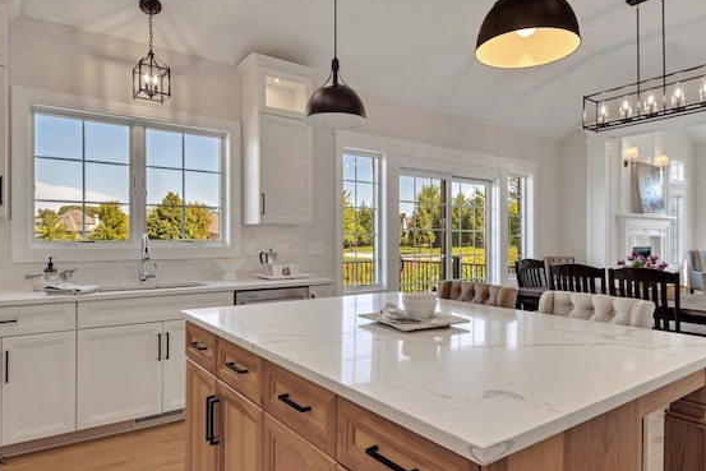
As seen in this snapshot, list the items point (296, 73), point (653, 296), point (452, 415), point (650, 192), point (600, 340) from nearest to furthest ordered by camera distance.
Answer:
1. point (452, 415)
2. point (600, 340)
3. point (653, 296)
4. point (296, 73)
5. point (650, 192)

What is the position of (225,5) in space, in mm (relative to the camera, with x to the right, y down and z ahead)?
(-908, -1637, 3379)

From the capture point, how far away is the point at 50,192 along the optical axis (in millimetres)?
3327

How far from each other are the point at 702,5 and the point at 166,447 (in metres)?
5.36

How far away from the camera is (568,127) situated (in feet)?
20.6

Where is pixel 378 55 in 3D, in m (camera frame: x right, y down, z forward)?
(0.23, -1.61, 4.24)

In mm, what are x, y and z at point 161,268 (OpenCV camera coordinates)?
(-1450, 250, 3649)

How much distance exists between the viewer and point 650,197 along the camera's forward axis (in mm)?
7319

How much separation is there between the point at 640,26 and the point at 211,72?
3.89 m

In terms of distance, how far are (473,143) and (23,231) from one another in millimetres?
4478

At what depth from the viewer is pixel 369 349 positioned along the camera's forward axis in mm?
1431

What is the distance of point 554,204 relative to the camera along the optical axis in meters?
6.53

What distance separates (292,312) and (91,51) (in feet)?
8.51

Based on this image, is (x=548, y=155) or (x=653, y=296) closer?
(x=653, y=296)

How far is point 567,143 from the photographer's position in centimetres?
652

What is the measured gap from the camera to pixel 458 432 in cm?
83

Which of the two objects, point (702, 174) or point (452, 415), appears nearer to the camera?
point (452, 415)

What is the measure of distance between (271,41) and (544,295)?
9.59ft

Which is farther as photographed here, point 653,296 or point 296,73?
point 296,73

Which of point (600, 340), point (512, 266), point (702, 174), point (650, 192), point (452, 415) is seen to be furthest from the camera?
point (702, 174)

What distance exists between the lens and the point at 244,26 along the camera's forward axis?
3600 mm

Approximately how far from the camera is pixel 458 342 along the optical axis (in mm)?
1501

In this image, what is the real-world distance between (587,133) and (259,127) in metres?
4.54
